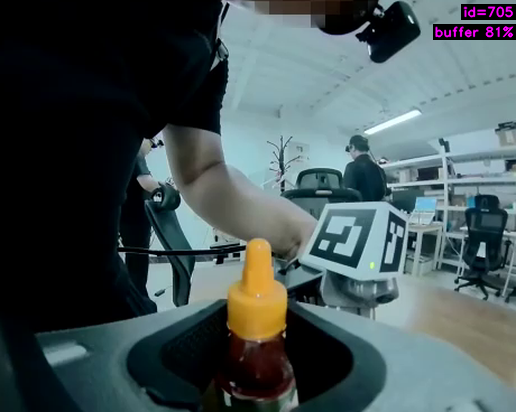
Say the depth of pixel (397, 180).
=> 301.2 centimeters
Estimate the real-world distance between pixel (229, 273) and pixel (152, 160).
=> 279.0 centimeters
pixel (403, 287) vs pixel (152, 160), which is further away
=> pixel (152, 160)
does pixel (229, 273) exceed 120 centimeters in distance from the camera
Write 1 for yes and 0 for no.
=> 0
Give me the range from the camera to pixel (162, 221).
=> 78.8 centimeters
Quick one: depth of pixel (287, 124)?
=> 315.3 centimeters
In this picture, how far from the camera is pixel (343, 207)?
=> 14.3 centimeters
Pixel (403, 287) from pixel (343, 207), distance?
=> 41.3 centimeters
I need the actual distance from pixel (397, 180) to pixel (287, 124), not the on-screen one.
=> 259.1 centimeters
